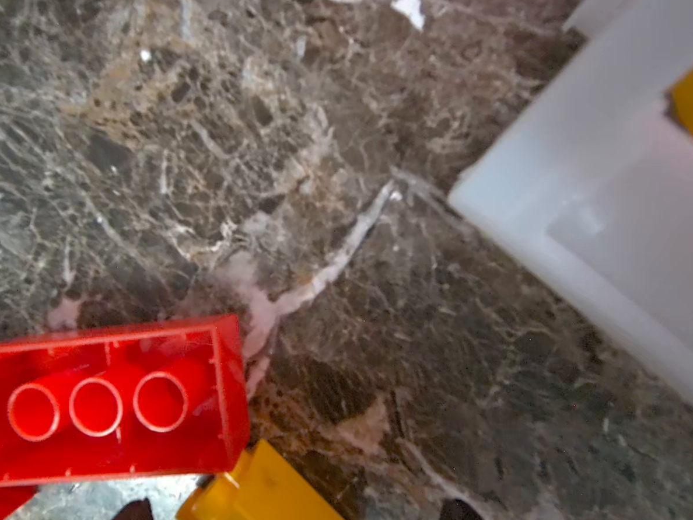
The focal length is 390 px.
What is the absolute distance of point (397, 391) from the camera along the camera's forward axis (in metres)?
0.107

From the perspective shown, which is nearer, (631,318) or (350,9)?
(631,318)

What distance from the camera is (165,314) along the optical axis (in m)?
0.104

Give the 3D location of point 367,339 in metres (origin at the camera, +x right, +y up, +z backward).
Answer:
(0.005, -0.020, -0.106)

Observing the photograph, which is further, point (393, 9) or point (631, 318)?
point (393, 9)

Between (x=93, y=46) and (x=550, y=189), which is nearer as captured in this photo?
(x=550, y=189)

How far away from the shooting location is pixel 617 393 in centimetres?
10.9

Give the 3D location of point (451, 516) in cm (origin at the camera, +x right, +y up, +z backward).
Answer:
(2.2, -5.2, -8.5)

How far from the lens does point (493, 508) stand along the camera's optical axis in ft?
0.354

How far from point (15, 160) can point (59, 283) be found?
0.035m

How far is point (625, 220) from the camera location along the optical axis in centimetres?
6.9

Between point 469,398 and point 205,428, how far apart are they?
69 mm

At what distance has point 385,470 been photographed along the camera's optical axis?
4.19 inches

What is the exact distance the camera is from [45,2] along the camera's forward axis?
10.3 cm

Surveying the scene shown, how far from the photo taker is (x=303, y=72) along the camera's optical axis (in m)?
0.106

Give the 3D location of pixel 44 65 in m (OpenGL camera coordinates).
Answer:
(-0.084, 0.050, -0.103)

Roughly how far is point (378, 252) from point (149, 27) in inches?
3.29

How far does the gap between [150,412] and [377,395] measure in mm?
58

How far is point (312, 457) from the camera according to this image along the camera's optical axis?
0.105 meters

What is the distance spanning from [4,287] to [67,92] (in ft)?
0.182

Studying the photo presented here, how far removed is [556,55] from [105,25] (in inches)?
4.60
